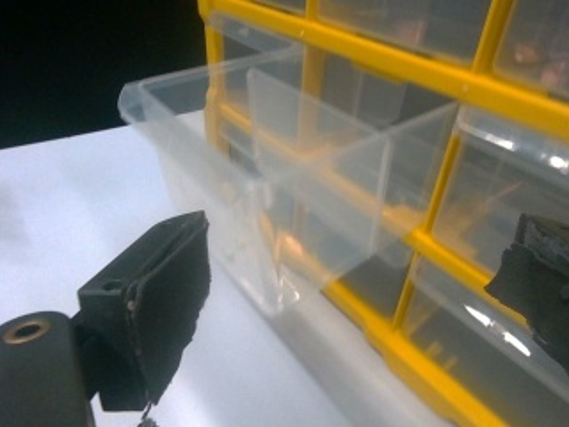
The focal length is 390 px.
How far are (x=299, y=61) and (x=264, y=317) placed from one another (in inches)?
7.90

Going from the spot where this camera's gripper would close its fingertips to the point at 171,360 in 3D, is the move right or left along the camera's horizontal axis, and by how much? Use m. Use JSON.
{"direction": "left", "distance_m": 0.042}

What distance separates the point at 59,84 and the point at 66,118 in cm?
4.6

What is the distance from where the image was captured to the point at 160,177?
49.2cm

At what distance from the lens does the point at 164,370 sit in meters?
0.08

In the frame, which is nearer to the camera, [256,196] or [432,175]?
[256,196]

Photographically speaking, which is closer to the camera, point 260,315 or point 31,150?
point 260,315

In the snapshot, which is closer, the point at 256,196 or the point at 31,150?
the point at 256,196

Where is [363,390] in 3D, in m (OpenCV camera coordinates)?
(0.057, 0.127, 0.272)

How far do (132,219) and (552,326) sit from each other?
0.41 meters

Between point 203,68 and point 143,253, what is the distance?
0.562 feet

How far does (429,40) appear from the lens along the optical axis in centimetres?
18.9

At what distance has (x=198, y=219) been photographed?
9.2cm

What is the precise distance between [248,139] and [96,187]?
0.943ft

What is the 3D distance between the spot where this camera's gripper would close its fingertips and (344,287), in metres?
0.22

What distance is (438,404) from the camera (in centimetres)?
25.3

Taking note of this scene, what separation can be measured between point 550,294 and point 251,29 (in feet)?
0.91

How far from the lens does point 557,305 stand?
0.07 meters

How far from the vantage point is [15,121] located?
54.8 cm

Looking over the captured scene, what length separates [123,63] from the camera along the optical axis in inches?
24.04

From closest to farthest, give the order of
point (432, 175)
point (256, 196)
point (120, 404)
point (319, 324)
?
point (120, 404), point (256, 196), point (432, 175), point (319, 324)

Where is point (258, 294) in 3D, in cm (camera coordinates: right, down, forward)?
(-1.2, 3.8, 18.4)

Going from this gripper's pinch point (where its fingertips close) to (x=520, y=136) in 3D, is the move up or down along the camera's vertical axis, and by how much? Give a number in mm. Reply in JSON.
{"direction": "up", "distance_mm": 40}

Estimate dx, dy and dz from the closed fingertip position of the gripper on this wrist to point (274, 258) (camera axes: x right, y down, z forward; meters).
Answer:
(-0.023, 0.012, 0.050)

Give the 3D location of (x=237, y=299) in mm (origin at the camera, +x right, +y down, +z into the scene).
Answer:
(-40, 74, 338)

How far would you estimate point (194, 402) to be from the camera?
0.27 metres

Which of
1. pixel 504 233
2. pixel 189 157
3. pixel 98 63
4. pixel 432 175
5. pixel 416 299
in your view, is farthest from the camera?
pixel 98 63
